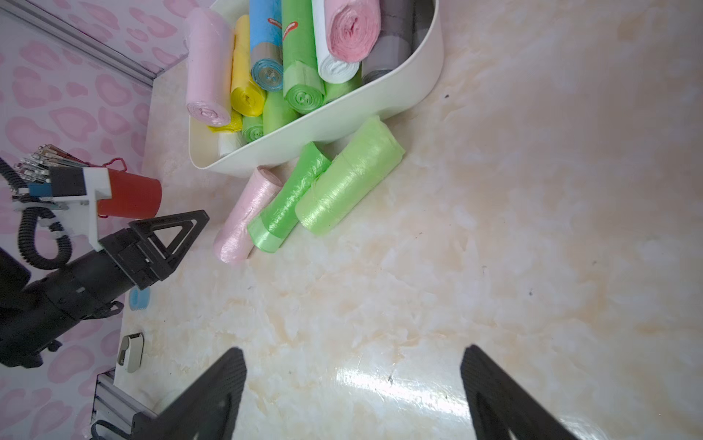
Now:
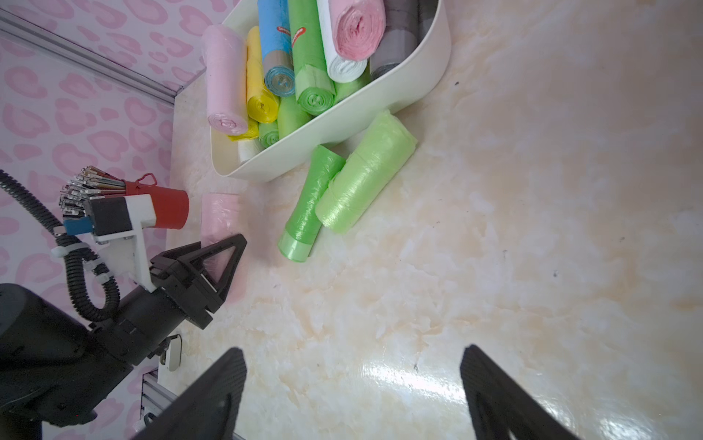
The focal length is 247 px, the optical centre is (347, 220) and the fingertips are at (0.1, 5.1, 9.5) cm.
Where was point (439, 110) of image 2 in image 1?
[428, 121]
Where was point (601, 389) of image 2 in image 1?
[567, 408]
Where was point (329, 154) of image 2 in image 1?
[317, 154]
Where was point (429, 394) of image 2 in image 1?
[402, 407]
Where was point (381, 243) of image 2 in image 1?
[363, 250]
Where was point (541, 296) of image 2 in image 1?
[516, 313]
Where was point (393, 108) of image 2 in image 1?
[383, 115]
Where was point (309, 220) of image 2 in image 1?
[285, 215]
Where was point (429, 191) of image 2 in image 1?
[413, 201]
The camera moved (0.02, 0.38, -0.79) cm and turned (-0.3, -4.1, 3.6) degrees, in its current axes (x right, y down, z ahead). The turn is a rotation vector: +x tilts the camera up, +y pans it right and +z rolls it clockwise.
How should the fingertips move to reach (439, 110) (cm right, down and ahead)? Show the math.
Match in image 1: (428, 121)
Lens distortion: small
With the camera's turn undone = (428, 121) rotated by (0.3, 4.1, -3.6) degrees = (442, 111)
Shift in x = 442 − 439 = 3 px, too small to triangulate
Estimated depth ≈ 27.5 cm
Right of the camera ≈ 10.3 cm
Down from the camera ≈ -11.4 cm
Offset = (right, down, depth) − fingertips = (10.3, -11.4, 27.5) − (0.1, 5.1, 9.5) = (10.2, -16.5, 18.0) cm
Between the fingers? no
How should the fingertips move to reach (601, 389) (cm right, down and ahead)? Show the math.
Match in image 1: (567, 408)
Lens distortion: small, but non-square pixels can throw off triangulation
Estimated depth ≈ 18.8 cm
Right of the camera ≈ 19.4 cm
Down from the camera ≈ 12.1 cm
Offset = (right, down, depth) − fingertips = (19.4, 12.1, 18.8) − (0.1, 5.1, 9.5) = (19.3, 7.0, 9.3) cm
Between the fingers? no
